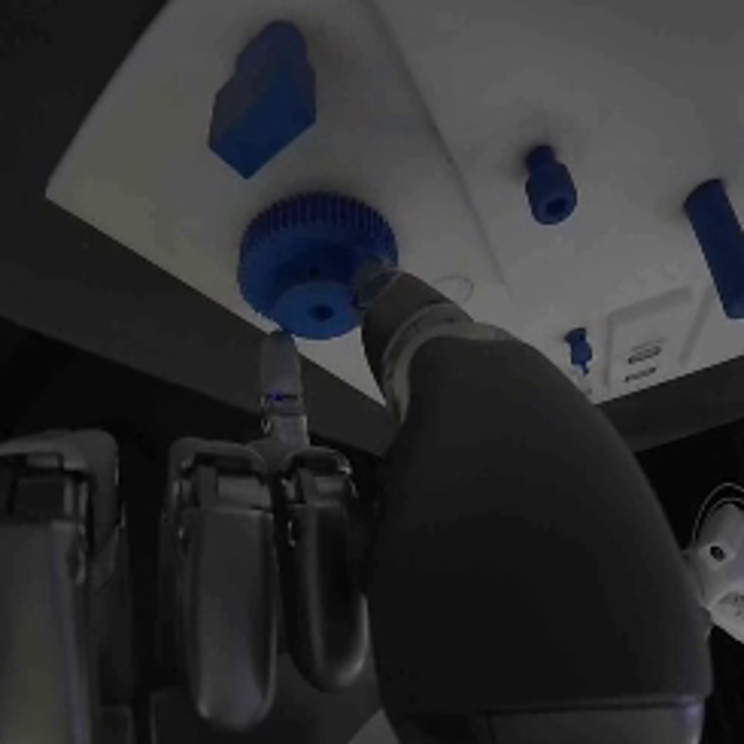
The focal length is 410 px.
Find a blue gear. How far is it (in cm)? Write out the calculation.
Location: (299, 256)
Edge pixels: (274, 319), (351, 199)
Size in pixels = √((351 − 274)² + (319 − 199)²) = 143 px
Actual size ≈ 4.5 cm
Distance = focal length × actual size / size in pixels = 410 × 4.5 / 143 = 12.9 cm
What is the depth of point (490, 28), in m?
0.070
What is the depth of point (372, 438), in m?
0.393
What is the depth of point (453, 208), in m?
0.136
